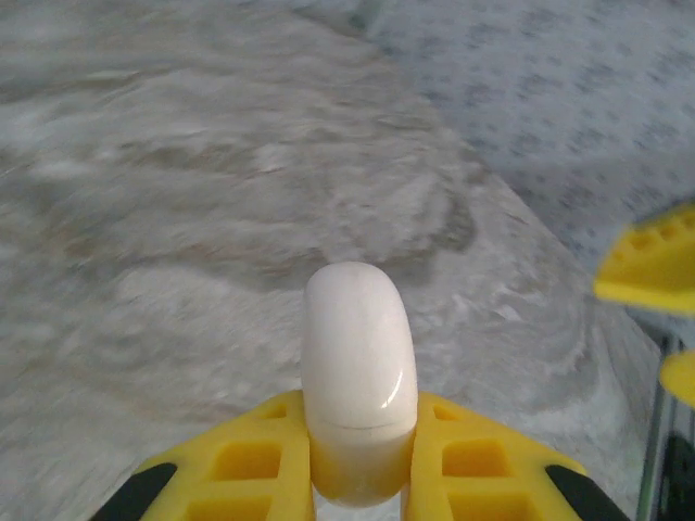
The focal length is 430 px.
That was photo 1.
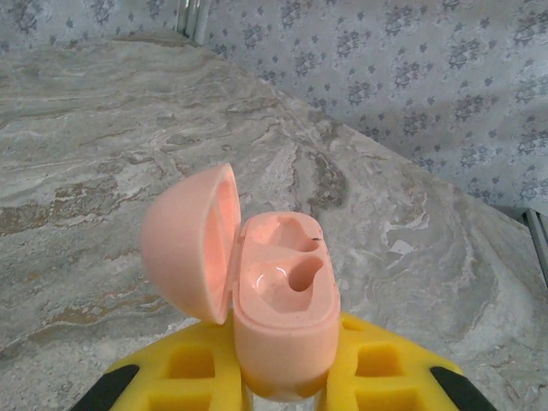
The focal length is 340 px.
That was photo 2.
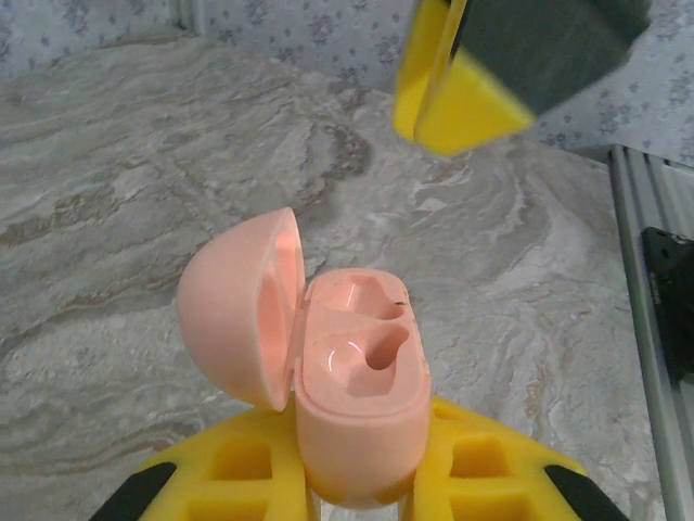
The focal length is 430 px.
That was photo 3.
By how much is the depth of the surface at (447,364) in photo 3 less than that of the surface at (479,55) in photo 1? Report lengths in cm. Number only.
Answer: 36.4
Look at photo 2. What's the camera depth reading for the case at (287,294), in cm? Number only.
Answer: 6.9
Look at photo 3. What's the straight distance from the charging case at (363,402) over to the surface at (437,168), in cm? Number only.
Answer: 46.7
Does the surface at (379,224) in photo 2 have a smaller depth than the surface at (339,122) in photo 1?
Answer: yes
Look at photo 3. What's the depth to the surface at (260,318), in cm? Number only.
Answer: 6.6
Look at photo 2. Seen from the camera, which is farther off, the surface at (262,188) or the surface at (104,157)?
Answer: surface at (262,188)
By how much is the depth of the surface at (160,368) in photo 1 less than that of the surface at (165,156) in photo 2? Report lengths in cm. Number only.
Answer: 10.1
